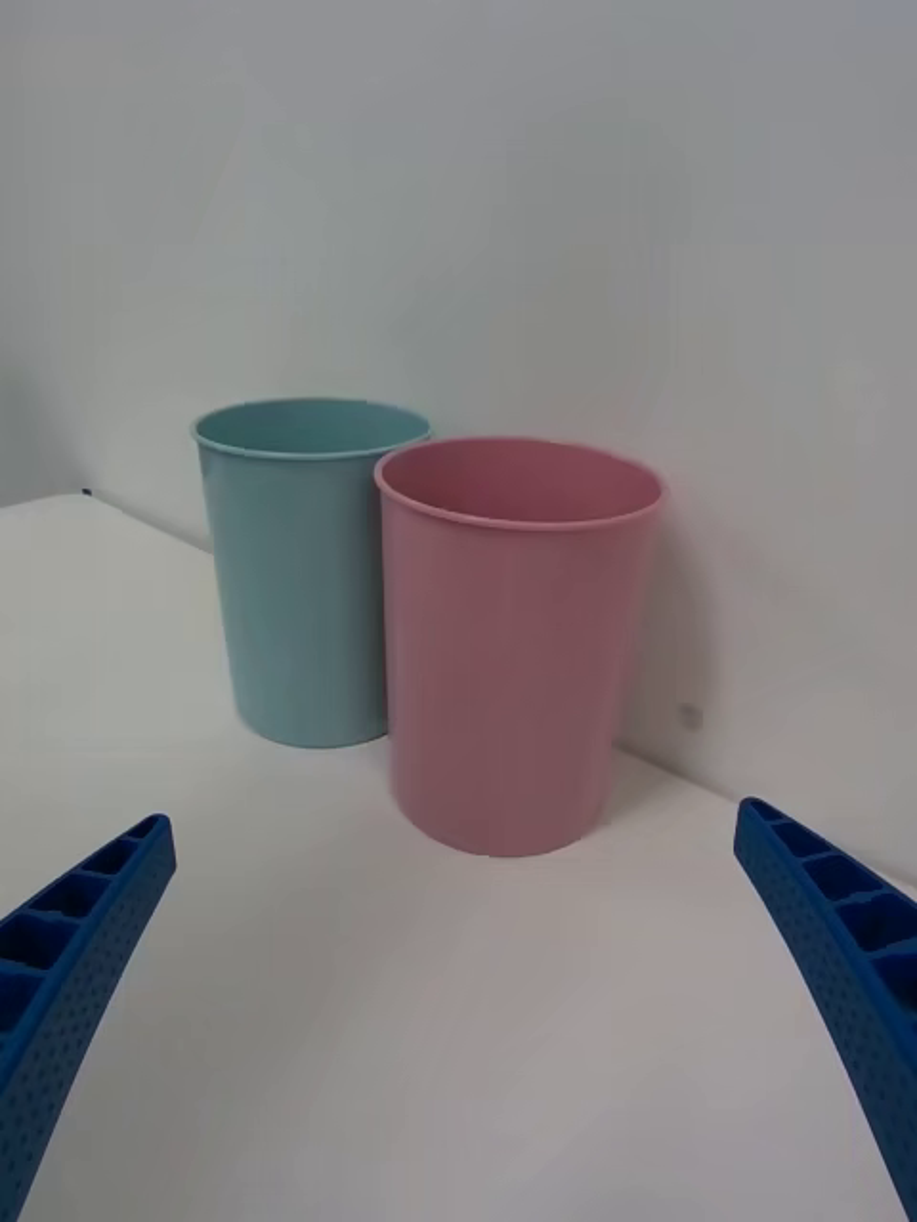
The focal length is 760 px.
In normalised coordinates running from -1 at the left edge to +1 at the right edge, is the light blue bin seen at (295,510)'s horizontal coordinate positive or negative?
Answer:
Negative
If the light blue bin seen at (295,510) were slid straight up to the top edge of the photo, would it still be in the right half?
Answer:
No
